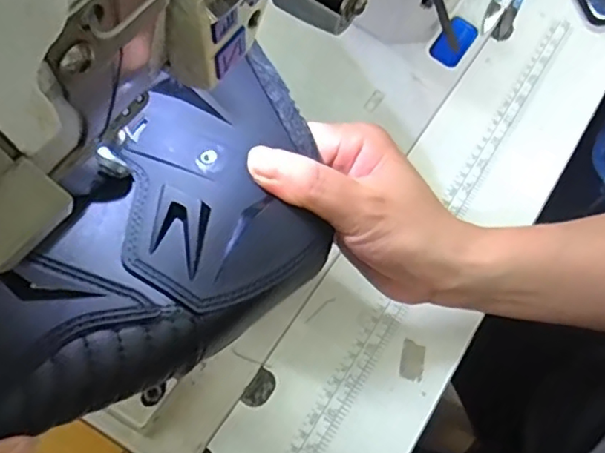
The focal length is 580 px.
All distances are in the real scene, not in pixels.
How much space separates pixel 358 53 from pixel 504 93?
0.131m

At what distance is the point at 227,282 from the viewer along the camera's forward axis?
0.240 m

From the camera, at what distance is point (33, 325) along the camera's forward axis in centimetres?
20.5

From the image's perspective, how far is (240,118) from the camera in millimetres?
263

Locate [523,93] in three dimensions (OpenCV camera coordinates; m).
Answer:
(0.192, -0.116, 0.478)

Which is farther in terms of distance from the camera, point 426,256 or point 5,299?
point 426,256

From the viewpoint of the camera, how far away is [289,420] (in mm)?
398

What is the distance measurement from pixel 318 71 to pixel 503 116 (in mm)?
162

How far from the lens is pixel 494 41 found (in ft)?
1.650

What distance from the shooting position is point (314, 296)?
421 millimetres

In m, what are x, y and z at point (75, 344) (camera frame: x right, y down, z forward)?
(-0.073, 0.039, 0.209)

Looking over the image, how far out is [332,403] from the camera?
39.7 centimetres

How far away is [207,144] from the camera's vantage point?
0.845 ft

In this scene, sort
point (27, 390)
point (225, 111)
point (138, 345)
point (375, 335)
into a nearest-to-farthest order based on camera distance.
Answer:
1. point (27, 390)
2. point (138, 345)
3. point (225, 111)
4. point (375, 335)

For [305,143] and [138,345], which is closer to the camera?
[138,345]

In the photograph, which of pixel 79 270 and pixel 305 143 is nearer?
pixel 79 270

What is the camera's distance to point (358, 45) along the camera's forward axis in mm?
488

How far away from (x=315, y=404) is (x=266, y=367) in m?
0.042

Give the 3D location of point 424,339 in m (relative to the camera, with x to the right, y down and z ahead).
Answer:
(0.088, 0.080, 0.407)

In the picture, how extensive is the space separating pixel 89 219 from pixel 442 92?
0.335 metres

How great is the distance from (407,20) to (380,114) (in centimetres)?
8.2

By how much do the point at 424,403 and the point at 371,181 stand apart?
196 mm

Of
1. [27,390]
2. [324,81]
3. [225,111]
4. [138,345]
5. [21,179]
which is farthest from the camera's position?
[324,81]
